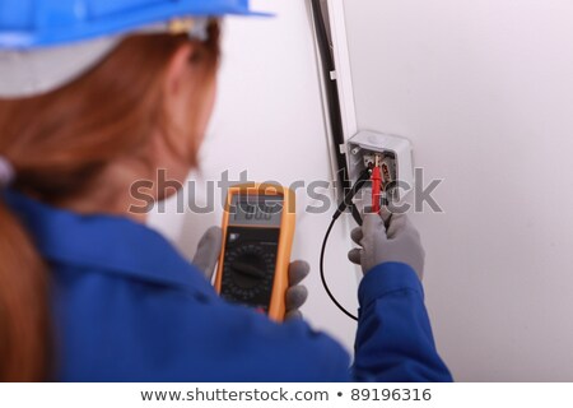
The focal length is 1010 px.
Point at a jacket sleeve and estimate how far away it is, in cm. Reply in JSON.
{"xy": [395, 329], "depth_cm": 116.0}
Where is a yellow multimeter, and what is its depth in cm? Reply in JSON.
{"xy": [257, 247], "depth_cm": 131.1}
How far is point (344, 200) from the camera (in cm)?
154.9
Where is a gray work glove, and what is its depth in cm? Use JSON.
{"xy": [294, 270], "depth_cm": 130.7}
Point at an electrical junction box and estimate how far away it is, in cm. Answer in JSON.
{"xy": [389, 160], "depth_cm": 148.7}
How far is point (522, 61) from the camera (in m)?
1.308
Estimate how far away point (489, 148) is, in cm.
139.4
